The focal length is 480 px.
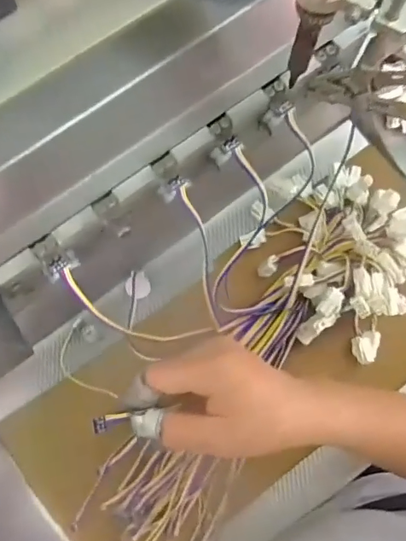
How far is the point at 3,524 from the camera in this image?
0.477 m

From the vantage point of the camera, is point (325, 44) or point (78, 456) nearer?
point (325, 44)

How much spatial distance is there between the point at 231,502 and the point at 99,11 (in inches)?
15.68

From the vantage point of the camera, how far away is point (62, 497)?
0.434m

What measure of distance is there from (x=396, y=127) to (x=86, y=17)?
0.386 meters

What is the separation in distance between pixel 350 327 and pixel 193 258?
0.162 metres

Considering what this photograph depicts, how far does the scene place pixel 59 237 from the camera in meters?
0.292

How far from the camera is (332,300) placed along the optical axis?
0.403 metres

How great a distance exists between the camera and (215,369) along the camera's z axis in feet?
0.904

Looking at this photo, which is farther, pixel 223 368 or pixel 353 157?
pixel 353 157

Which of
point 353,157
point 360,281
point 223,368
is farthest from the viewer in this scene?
point 353,157

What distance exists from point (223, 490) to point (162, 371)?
0.196 metres

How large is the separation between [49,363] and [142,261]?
0.131 meters

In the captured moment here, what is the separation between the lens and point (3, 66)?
28.9 centimetres

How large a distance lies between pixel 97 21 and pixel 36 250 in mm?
149

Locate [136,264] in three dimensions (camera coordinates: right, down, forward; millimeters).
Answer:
(-66, -6, 475)

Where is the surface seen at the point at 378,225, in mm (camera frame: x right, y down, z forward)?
(169, -43, 466)

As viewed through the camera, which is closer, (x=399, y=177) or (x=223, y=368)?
(x=223, y=368)

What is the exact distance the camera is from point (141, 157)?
0.312m

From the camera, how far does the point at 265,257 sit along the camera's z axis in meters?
0.459

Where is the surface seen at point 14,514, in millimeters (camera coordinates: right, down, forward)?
(-195, 252, 495)

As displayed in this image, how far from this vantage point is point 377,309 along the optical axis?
39.9 centimetres

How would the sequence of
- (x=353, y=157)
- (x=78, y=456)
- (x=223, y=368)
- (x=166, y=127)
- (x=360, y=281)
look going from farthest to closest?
(x=353, y=157) → (x=78, y=456) → (x=360, y=281) → (x=166, y=127) → (x=223, y=368)
